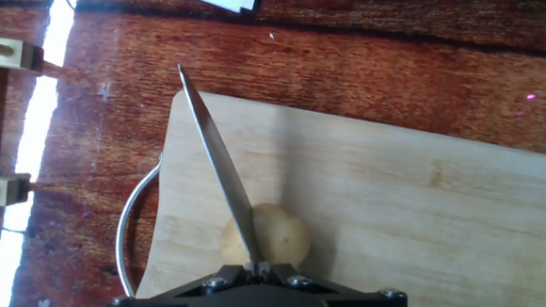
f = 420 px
Prompt: Tell me how far into the scene the bamboo cutting board near <413, 223> sits, measured from the camera. Reply in plain English.
Response: The picture puts the bamboo cutting board near <413, 223> at a depth of 12.5 inches.

Prompt: Give me the depth of the point at <35, 111>. Reply in plain English.
Response: Relative to the camera, the point at <35, 111> sits at a depth of 13.7 inches.

Prompt: The point at <535, 218> is how far from the camera? Reply in plain English.
Response: In this image, the depth of the point at <535, 218> is roughly 12.3 inches.

